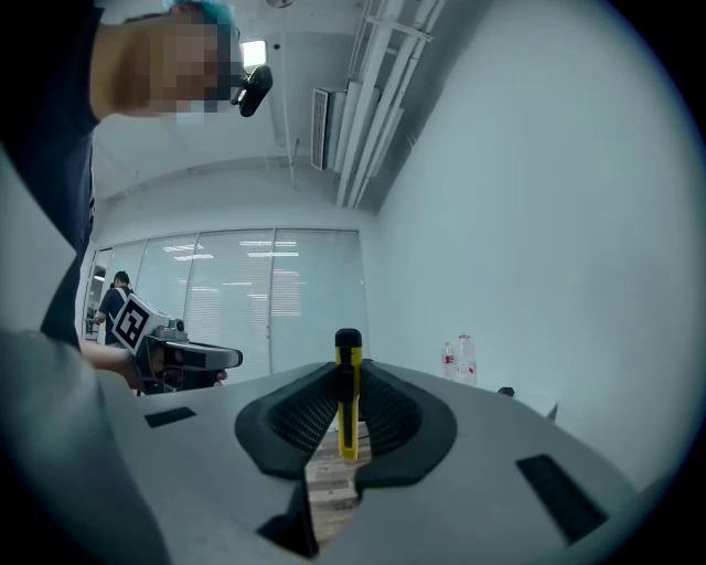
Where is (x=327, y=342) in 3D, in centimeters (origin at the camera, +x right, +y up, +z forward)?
(-29.1, -70.2, 180.5)

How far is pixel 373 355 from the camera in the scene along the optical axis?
1.833m

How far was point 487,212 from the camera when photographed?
70.4 cm

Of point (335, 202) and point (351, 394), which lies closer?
point (351, 394)

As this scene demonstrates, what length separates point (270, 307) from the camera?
179.5 centimetres

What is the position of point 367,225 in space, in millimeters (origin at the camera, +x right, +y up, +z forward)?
(214, 783, 2307)

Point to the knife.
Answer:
[349,414]

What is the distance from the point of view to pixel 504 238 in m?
0.620

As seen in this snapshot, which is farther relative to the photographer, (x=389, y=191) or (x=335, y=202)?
(x=335, y=202)

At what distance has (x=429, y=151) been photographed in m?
1.101

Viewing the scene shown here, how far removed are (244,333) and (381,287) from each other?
172.5 cm

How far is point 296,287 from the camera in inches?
75.20

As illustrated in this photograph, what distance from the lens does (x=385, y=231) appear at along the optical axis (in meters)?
2.071

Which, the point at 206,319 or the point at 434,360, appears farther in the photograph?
the point at 206,319

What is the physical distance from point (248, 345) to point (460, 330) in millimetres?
2026

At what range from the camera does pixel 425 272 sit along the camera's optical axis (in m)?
1.275

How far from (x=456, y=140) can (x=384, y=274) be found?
1576 millimetres

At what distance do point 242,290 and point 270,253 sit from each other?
0.579 metres
